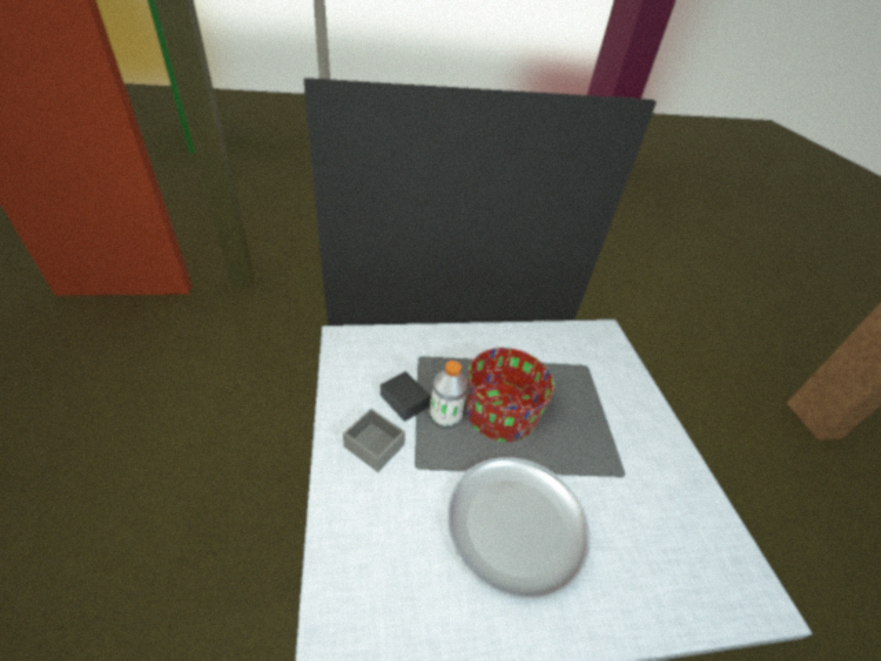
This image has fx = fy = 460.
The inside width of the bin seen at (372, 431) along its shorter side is 7.2 cm.
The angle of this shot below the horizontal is 42°.
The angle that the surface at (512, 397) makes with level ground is 0°.
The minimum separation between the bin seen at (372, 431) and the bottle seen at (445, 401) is 8.0 cm.
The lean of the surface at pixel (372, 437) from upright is 90°.
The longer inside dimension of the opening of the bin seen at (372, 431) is 8.2 cm.
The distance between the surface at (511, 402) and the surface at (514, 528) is 28.4 cm.
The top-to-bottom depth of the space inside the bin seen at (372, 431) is 4.3 cm.
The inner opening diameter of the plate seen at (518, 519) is 25.1 cm.
